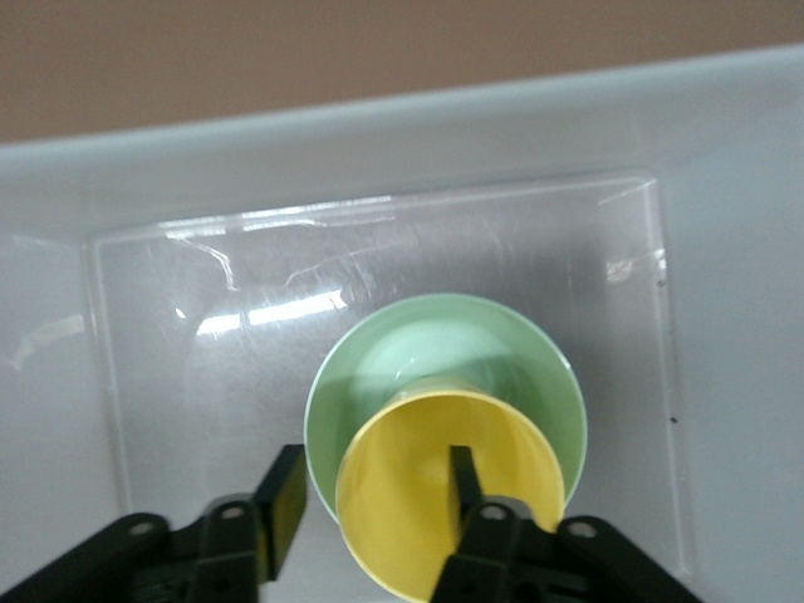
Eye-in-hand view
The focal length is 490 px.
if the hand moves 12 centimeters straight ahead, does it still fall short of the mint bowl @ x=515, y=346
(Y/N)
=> N
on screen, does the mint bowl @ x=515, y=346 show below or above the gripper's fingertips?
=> Above
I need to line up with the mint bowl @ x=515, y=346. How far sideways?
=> Right: 6.3 centimeters
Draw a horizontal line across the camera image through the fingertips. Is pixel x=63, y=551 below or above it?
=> Below
